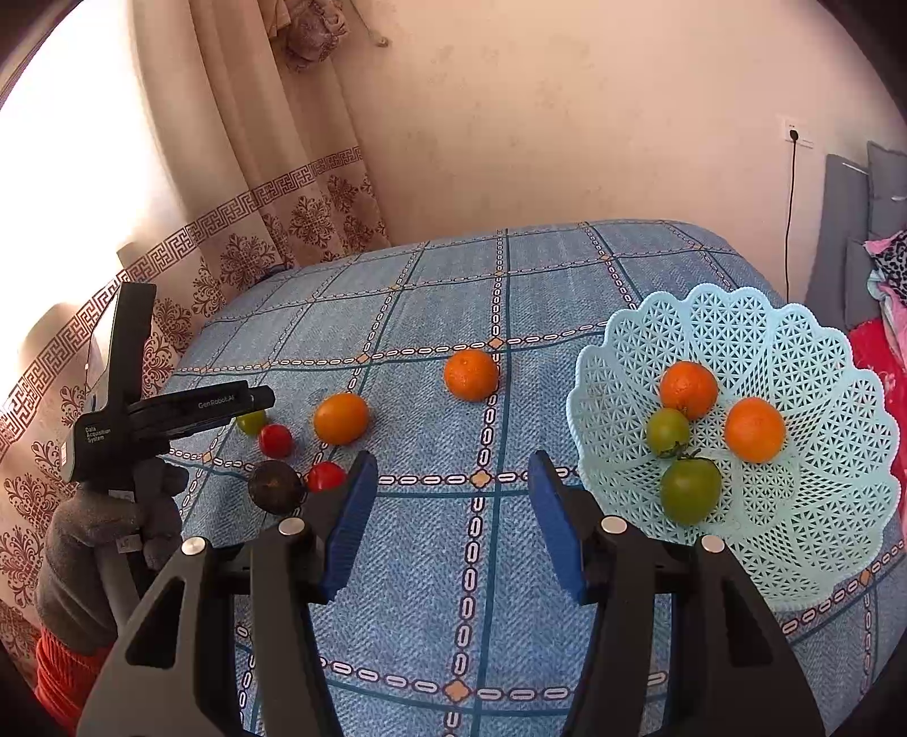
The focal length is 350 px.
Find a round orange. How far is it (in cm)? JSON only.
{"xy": [470, 372], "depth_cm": 24.1}
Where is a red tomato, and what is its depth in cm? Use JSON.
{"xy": [275, 441], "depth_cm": 24.8}
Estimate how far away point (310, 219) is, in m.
0.751
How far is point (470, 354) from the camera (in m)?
0.248
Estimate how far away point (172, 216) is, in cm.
41.8
